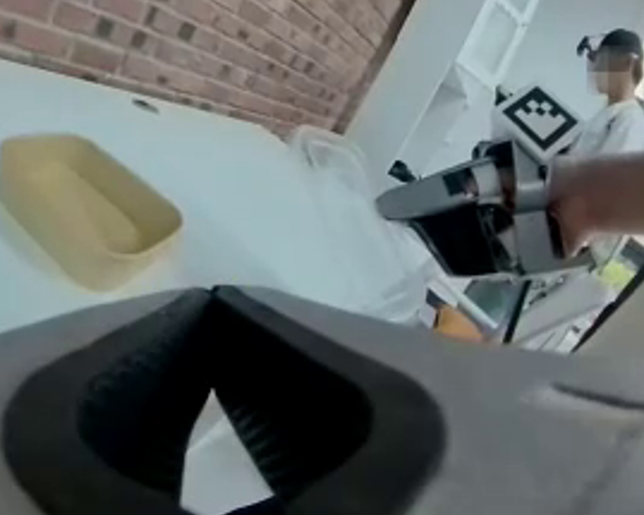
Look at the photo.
nearer the camera? the point at (393, 92) or the point at (250, 231)
The point at (250, 231), it seems.
nearer the camera? the point at (482, 61) or the point at (298, 61)
The point at (298, 61), it seems.
nearer the camera? the point at (350, 1) or the yellow tray near (87, 204)
The yellow tray near (87, 204), it seems.
nearer the camera? the point at (396, 204) or the point at (219, 85)
The point at (396, 204), it seems.
what is distance between the point at (393, 92) and the yellow tray near (87, 204)
About 136.6 centimeters, straight-line.
Length of the straight line joining the point at (482, 61) and the point at (396, 204)?
Roughly 159.9 centimeters in a straight line.
How far would I have to move to get from the point at (219, 85) to the point at (350, 1) in a straight line?
About 59.1 centimeters, straight-line.
